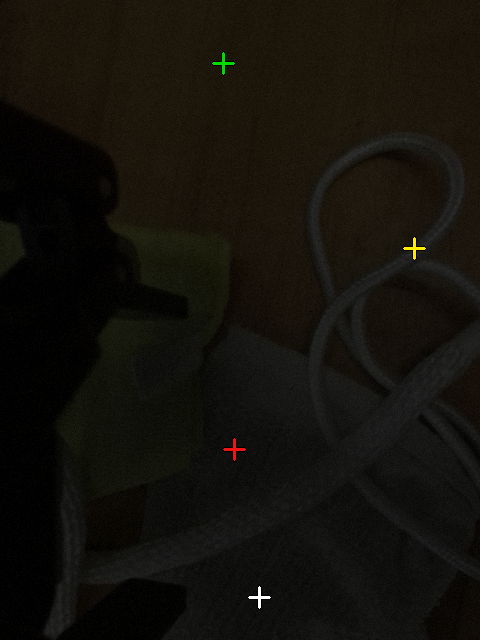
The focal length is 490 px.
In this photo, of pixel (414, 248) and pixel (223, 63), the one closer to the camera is pixel (414, 248).
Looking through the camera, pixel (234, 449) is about 21 cm away.
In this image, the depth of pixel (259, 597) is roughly 19 cm.
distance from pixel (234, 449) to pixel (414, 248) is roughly 11 cm
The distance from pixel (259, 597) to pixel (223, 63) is 23 cm.
